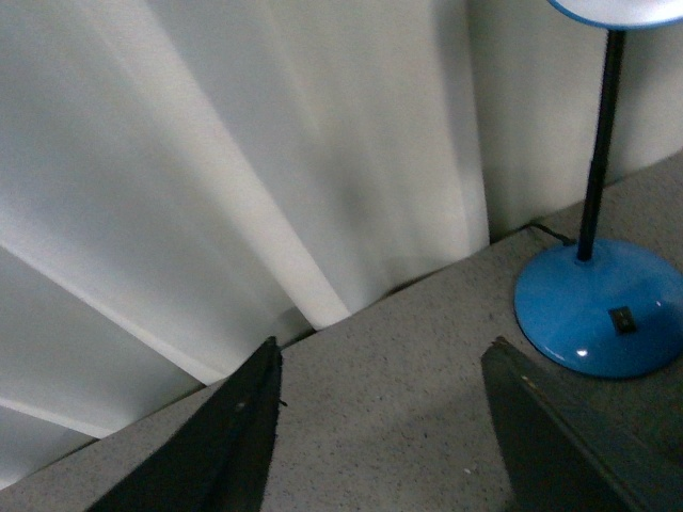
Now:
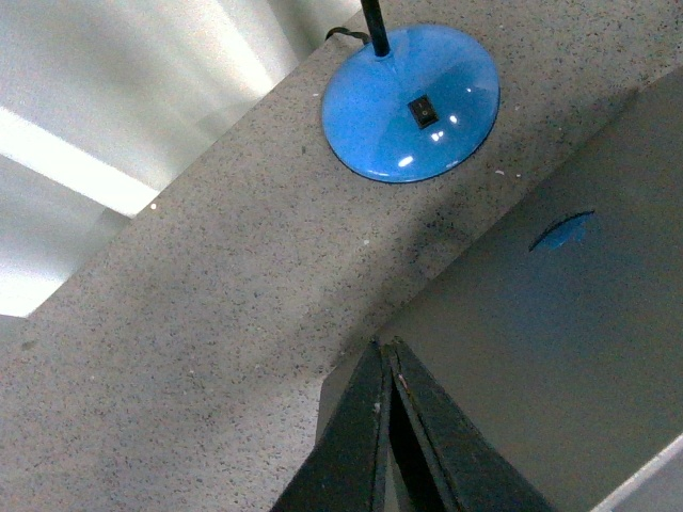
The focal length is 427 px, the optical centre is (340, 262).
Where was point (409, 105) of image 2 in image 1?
[610, 310]
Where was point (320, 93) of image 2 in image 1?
[513, 272]
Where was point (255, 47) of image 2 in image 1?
[470, 226]
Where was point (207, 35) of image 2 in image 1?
[439, 212]
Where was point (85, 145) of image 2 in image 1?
[327, 271]
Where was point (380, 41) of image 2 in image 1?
[586, 247]
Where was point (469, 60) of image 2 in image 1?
[666, 282]
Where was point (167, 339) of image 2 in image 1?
[332, 448]
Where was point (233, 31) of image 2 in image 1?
[461, 213]
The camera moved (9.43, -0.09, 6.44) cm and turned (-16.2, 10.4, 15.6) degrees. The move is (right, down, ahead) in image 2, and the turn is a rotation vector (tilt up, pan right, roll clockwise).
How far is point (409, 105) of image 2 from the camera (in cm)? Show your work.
In image 1: (610, 310)
Lens distortion: small
Without the rotation = (610, 310) rotated by (16.2, -10.4, -15.6) degrees = (505, 130)
Disparity in x = 505 - 409 = 96 px
Pixels from centre = 505 - 340 = 165 px
Depth = (focal length · move right - pixels from centre · move ahead) / disparity = (427 · 9.43 - 165 · 6.44) / 96 = (4026.61 - 1062.6) / 96 = 2964.01 / 96 = 30.9 cm
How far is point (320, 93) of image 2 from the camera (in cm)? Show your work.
In image 1: (513, 272)
Lens distortion: small
Without the rotation = (513, 272) rotated by (16.2, -10.4, -15.6) degrees = (414, 116)
Disparity in x = 414 - 320 = 94 px
Pixels from centre = 414 - 340 = 74 px
Depth = (focal length · move right - pixels from centre · move ahead) / disparity = (427 · 9.43 - 74 · 6.44) / 94 = (4026.61 - 476.56) / 94 = 3550.05 / 94 = 37.8 cm
